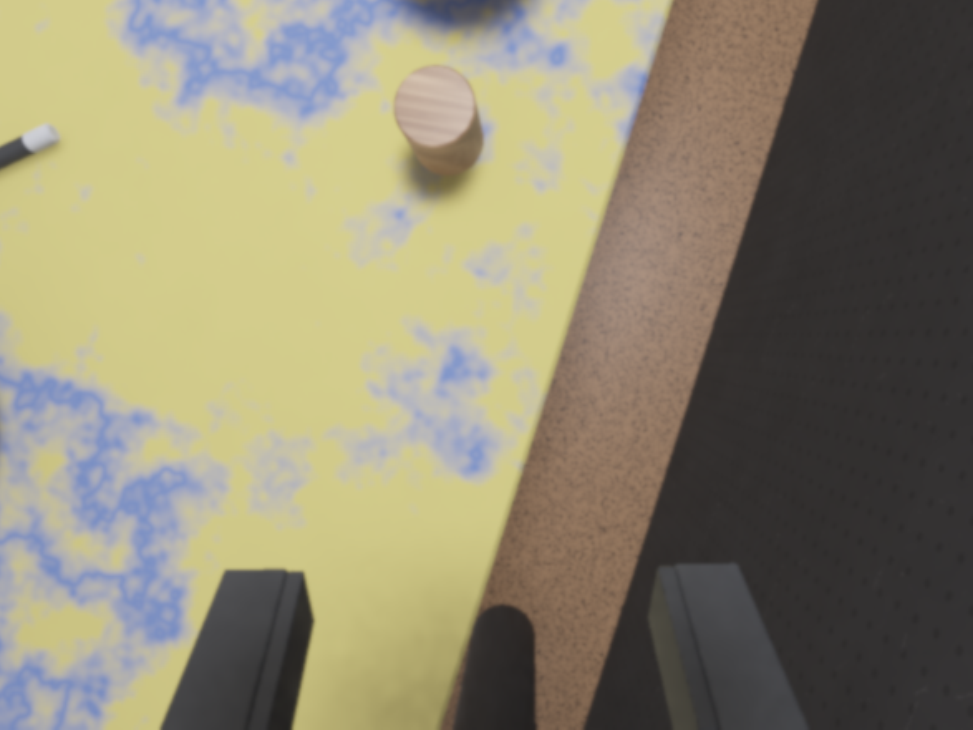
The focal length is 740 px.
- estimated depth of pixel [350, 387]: 33.7 cm
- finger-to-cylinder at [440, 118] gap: 21.9 cm
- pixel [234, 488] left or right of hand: left
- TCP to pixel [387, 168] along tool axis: 25.8 cm
